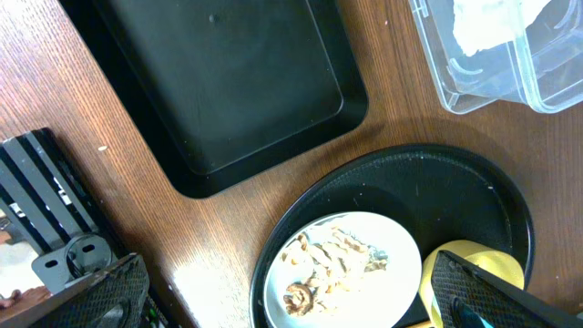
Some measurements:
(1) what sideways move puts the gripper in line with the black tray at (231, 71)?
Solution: 0.06 m to the left to line up with the black tray at (231, 71).
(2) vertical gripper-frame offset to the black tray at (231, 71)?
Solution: It's 0.03 m up.
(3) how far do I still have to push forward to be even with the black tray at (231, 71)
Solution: Roughly 0.21 m ahead of the tips.
